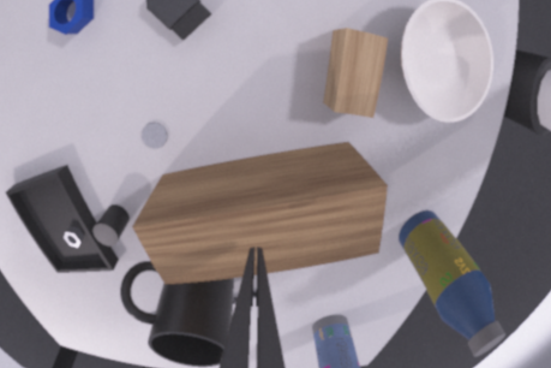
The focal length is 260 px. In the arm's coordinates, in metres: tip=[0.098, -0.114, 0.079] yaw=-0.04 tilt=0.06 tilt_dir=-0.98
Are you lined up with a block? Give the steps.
Block: at (265, 212)
Where the gripper would land: (255, 233)
Error right in the picture ≈ 0.005 m
Error up in the picture ≈ 0.015 m
Picture right, in the arm's axes = (cos(yaw), sin(yaw)) = (cos(-0.04), sin(-0.04)) = (0.999, -0.040)
Picture up, in the arm's axes = (-sin(yaw), cos(yaw)) = (0.040, 0.999)
Move = error right * picture right + error up * picture up = 0.005 * (0.999, -0.040) + 0.015 * (0.040, 0.999) = (0.006, 0.015) m
Target = tip + move = (0.098, -0.114) + (0.006, 0.015) = (0.104, -0.099) m
Distance to move = sqrt(0.006^2 + 0.015^2) = 0.016 m
Lined up (within 0.02 m)? 0.016 < 0.02, so yes
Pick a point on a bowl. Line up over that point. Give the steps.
Bowl: at (447, 59)
Where the gripper would land: (255, 233)
Error right in the picture ≈ 0.153 m
Error up in the picture ≈ 0.113 m
Picture right, in the arm's axes = (cos(yaw), sin(yaw)) = (cos(-0.04), sin(-0.04)) = (0.999, -0.040)
Picture up, in the arm's axes = (-sin(yaw), cos(yaw)) = (0.040, 0.999)
Move = error right * picture right + error up * picture up = 0.153 * (0.999, -0.040) + 0.113 * (0.040, 0.999) = (0.157, 0.107) m
Target = tip + move = (0.098, -0.114) + (0.157, 0.107) = (0.255, -0.007) m
Distance to move = sqrt(0.157^2 + 0.107^2) = 0.190 m
Already lined up (within 0.02 m)? 0.190 >= 0.02, so no
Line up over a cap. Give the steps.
Cap: at (112, 225)
Where the gripper would land: (255, 233)
Error right in the picture ≈ -0.120 m
Error up in the picture ≈ -0.031 m, after correcting for the viewing angle (in raw pixels, the point is above the landing spot)
Picture right, in the arm's axes = (cos(yaw), sin(yaw)) = (cos(-0.04), sin(-0.04)) = (0.999, -0.040)
Picture up, in the arm's axes = (-sin(yaw), cos(yaw)) = (0.040, 0.999)
Move = error right * picture right + error up * picture up = -0.120 * (0.999, -0.040) + (-0.031) * (0.040, 0.999) = (-0.121, -0.026) m
Target = tip + move = (0.098, -0.114) + (-0.121, -0.026) = (-0.023, -0.140) m
Distance to move = sqrt((-0.121)^2 + (-0.026)^2) = 0.124 m
Already lined up (within 0.02 m)? 0.124 >= 0.02, so no
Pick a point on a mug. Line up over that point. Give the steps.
Mug: at (185, 316)
Where the gripper would land: (255, 233)
Error right in the picture ≈ -0.051 m
Error up in the picture ≈ -0.074 m
Picture right, in the arm's axes = (cos(yaw), sin(yaw)) = (cos(-0.04), sin(-0.04)) = (0.999, -0.040)
Picture up, in the arm's axes = (-sin(yaw), cos(yaw)) = (0.040, 0.999)
Move = error right * picture right + error up * picture up = -0.051 * (0.999, -0.040) + (-0.074) * (0.040, 0.999) = (-0.054, -0.072) m
Target = tip + move = (0.098, -0.114) + (-0.054, -0.072) = (0.044, -0.186) m
Distance to move = sqrt((-0.054)^2 + (-0.072)^2) = 0.090 m
Already lined up (within 0.02 m)? 0.090 >= 0.02, so no
